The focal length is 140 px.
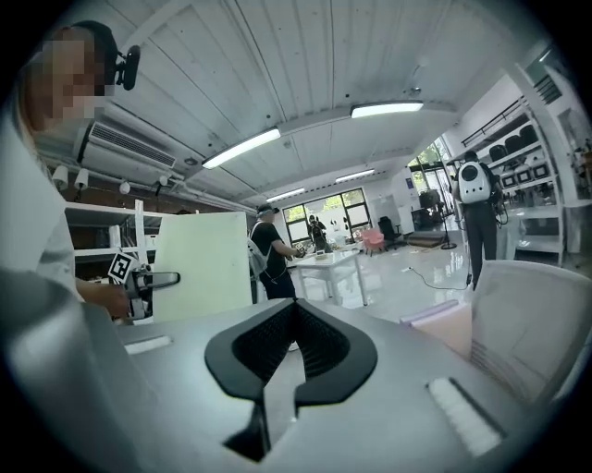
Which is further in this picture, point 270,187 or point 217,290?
point 270,187

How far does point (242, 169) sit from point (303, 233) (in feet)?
8.62

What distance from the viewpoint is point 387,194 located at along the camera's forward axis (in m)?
4.36

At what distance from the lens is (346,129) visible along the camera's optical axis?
2203 millimetres

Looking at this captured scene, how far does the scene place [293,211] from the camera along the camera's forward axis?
4618 millimetres

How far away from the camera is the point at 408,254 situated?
119.37 inches

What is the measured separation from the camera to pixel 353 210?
446.1 cm

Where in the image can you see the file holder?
(531, 323)

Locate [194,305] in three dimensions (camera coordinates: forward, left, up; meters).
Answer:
(0.252, 0.230, -0.168)

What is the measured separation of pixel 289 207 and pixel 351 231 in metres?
2.22

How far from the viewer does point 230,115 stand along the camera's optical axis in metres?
1.41

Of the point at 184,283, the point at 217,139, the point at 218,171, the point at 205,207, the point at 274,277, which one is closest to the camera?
the point at 184,283

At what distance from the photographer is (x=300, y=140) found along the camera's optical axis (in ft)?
7.66

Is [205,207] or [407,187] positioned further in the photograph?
[407,187]

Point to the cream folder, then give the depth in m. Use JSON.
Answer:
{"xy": [200, 262], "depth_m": 0.287}

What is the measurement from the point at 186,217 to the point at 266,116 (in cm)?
204.6

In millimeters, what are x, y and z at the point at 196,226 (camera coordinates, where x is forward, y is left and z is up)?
(309, 252, 11)

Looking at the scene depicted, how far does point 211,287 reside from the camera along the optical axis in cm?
27.6

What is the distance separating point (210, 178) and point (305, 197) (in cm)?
290.2
